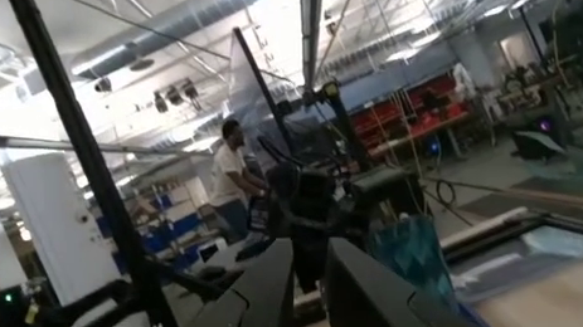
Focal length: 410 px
The estimated depth of the point at (542, 240) from the camera is 70 centimeters.
The distance from the camera to the point at (487, 110) exceeds that to the point at (448, 297) by 429 centimeters.
The scene depth at the point at (355, 94) is 504 centimeters.
Between the point at (243, 255) and the point at (71, 214), the greater distance from the camera belongs to the point at (71, 214).
